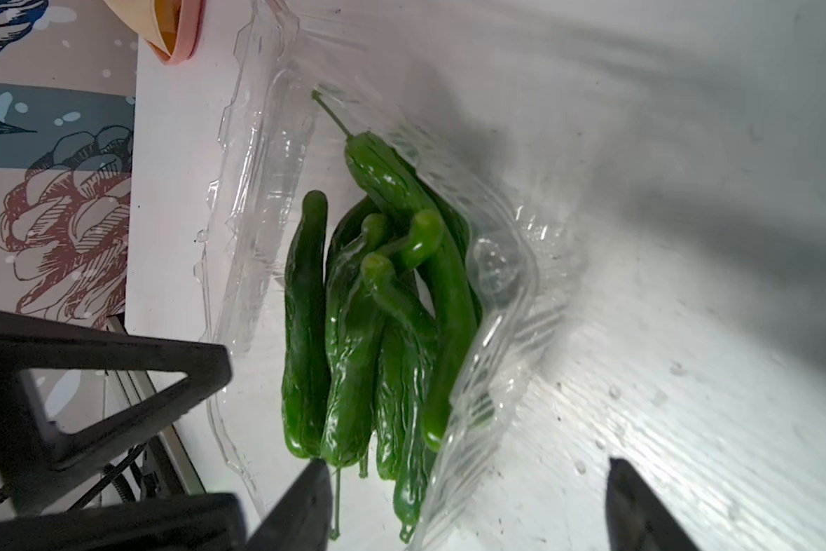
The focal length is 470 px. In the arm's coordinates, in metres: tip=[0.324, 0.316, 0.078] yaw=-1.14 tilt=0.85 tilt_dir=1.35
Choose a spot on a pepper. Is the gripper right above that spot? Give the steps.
Pepper: at (306, 378)
Where the gripper would land: (616, 395)
Offset right in the image ~ -0.084 m
Offset up in the image ~ -0.001 m
Image right, in the arm's axes = (cos(yaw), sin(yaw)) = (cos(-1.14), sin(-1.14)) = (0.418, -0.909)
Image up, in the arm's axes = (-sin(yaw), cos(yaw)) = (0.909, 0.418)
Move = offset right * image right + offset up * image up = -0.084 * (0.418, -0.909) + (-0.001) * (0.909, 0.418) = (-0.036, 0.076) m
Goal = tip + move = (0.324, 0.316) + (-0.036, 0.076) = (0.288, 0.392) m
Distance to move = sqrt((-0.036)**2 + 0.076**2) = 0.084 m
Lined up (within 0.02 m)? 0.084 >= 0.02, so no
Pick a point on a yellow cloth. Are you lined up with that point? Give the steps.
Yellow cloth: at (147, 3)
Where the gripper would land: (616, 395)
Offset right in the image ~ -0.357 m
Offset up in the image ~ 0.201 m
Image right, in the arm's axes = (cos(yaw), sin(yaw)) = (cos(-1.14), sin(-1.14)) = (0.418, -0.909)
Image up, in the arm's axes = (-sin(yaw), cos(yaw)) = (0.909, 0.418)
Move = offset right * image right + offset up * image up = -0.357 * (0.418, -0.909) + 0.201 * (0.909, 0.418) = (0.033, 0.409) m
Goal = tip + move = (0.324, 0.316) + (0.033, 0.409) = (0.357, 0.725) m
Distance to move = sqrt(0.033**2 + 0.409**2) = 0.410 m
Lined up (within 0.02 m)? 0.410 >= 0.02, so no
